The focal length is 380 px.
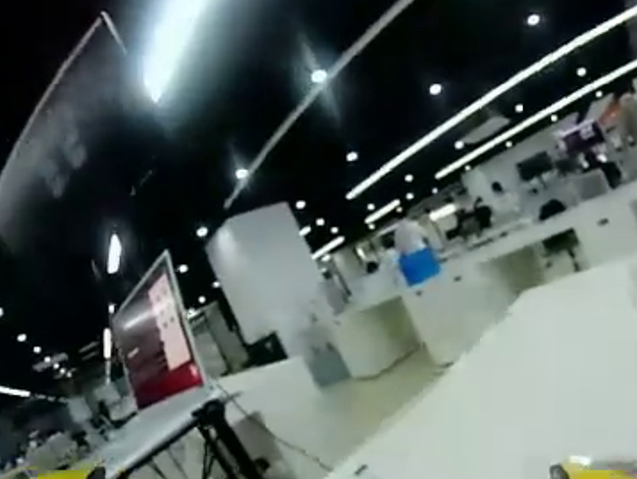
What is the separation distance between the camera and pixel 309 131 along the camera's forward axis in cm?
444.4

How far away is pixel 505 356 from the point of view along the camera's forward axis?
60.7 centimetres

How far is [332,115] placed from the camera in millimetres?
4302

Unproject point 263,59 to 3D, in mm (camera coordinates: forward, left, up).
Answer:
(2868, 453, 1505)

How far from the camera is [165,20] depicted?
1.91m

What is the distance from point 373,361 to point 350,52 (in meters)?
2.98

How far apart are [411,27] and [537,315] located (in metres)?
3.27

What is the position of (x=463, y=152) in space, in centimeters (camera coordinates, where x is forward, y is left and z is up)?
(556.2, -223.7, 142.9)

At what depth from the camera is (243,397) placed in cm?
184.6

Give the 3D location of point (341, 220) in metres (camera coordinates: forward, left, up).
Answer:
(5.544, -0.337, 0.279)

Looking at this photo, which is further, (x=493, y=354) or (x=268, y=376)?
(x=268, y=376)

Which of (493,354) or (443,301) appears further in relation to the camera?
(443,301)

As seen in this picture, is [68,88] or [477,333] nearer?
[68,88]

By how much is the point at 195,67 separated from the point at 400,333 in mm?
3248

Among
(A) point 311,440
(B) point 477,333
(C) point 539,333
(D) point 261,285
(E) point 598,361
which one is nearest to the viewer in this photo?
(E) point 598,361

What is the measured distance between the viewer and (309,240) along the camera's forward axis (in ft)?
17.87

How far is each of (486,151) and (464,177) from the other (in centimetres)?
57.4

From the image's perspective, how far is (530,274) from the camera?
2939mm

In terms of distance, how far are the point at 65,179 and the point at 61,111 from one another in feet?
0.44

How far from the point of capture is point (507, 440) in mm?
353

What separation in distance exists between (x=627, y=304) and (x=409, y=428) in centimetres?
44.8

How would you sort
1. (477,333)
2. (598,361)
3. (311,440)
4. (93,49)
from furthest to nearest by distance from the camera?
1. (477,333)
2. (311,440)
3. (93,49)
4. (598,361)

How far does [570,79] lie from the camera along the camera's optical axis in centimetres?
448.7
